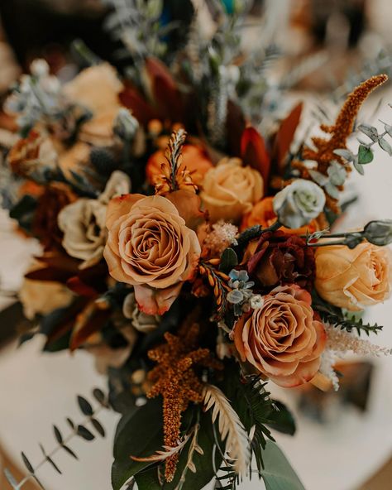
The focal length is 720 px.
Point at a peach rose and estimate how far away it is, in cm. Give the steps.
Position in the image: (151, 247)
Opposite edges: (145, 196), (160, 314)
Span in pixels = √((160 − 145)² + (314 − 196)²) = 119 px
Actual span ≈ 7.6 cm
Distance from the camera = focal length × actual span / span in pixels = 720 × 7.6 / 119 = 46.0 cm
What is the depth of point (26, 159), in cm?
60.5
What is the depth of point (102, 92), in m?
0.72
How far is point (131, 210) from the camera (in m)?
0.47
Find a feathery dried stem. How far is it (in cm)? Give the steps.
Position in the image: (177, 382)
Opposite edges: (167, 480), (185, 323)
Span in pixels = √((185 − 167)² + (480 − 323)²) = 158 px
Actual span ≈ 11.5 cm
Distance from the camera = focal length × actual span / span in pixels = 720 × 11.5 / 158 = 52.4 cm
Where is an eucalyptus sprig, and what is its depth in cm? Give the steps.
Position in the image: (64, 440)
Opposite edges: (12, 488), (107, 400)
Span in pixels = √((107 − 12)² + (488 − 400)²) = 129 px
Actual span ≈ 10.0 cm
Distance from the camera = focal length × actual span / span in pixels = 720 × 10.0 / 129 = 55.8 cm
